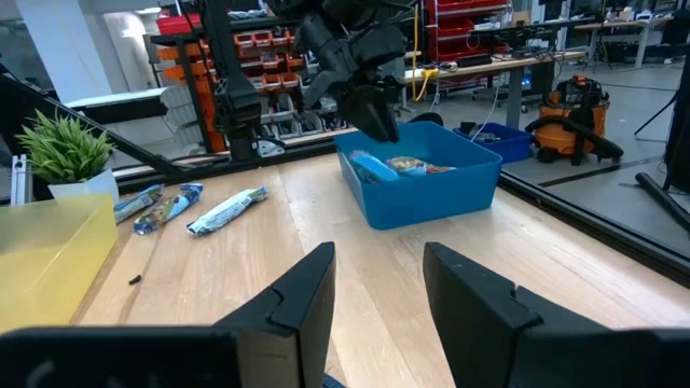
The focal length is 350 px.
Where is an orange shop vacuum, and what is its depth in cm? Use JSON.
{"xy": [568, 127], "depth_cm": 234.3}
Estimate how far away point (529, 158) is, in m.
2.649
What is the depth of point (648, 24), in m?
4.455
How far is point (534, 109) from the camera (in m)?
3.447
